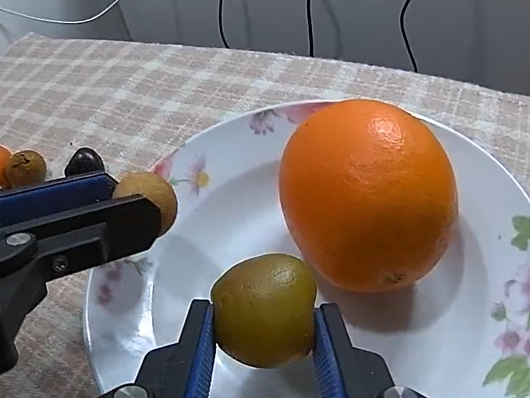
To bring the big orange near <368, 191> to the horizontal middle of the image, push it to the left.
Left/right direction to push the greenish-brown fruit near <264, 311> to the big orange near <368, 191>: right.
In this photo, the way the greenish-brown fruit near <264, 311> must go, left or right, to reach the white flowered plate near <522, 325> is right.
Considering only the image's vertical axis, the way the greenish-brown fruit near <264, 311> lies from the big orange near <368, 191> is down.
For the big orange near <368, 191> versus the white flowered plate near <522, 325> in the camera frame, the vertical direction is up.
